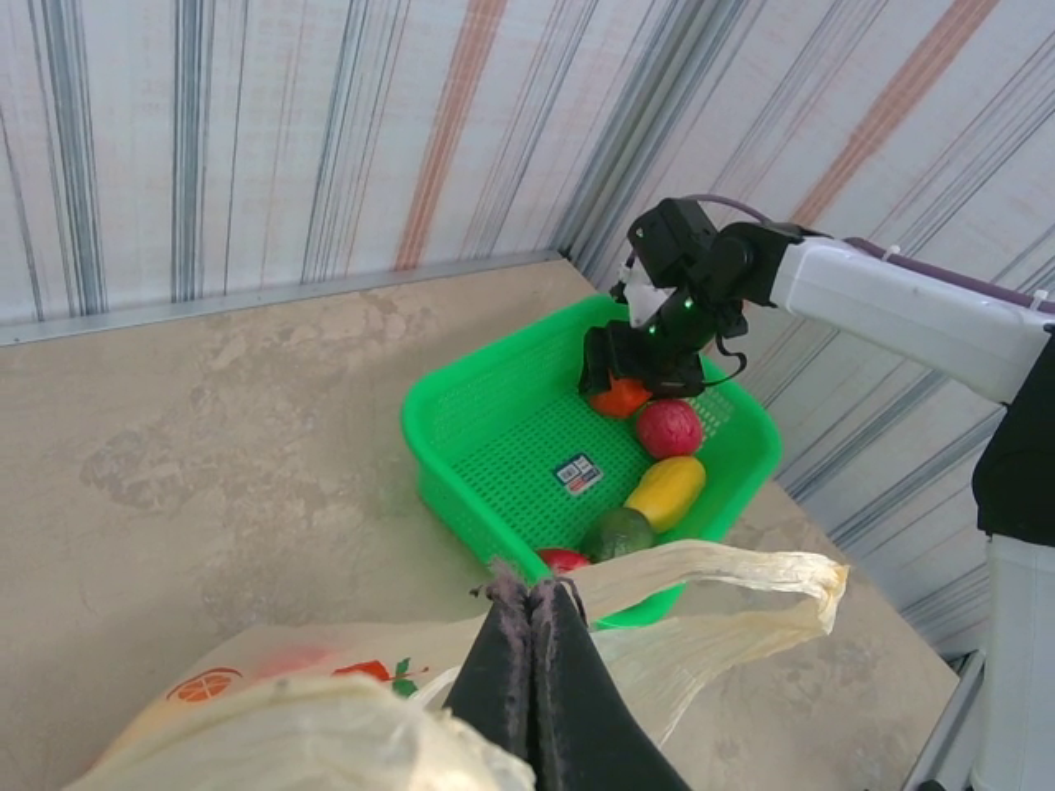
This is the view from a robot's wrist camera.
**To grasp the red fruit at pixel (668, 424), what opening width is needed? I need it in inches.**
About 2.8 inches.

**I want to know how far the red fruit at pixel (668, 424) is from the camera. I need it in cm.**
The red fruit at pixel (668, 424) sits about 68.5 centimeters away.

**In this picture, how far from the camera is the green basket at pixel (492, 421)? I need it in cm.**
I'd estimate 64.6 centimeters.

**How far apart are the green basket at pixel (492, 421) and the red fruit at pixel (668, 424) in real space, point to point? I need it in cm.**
Estimated: 19.0 centimeters.

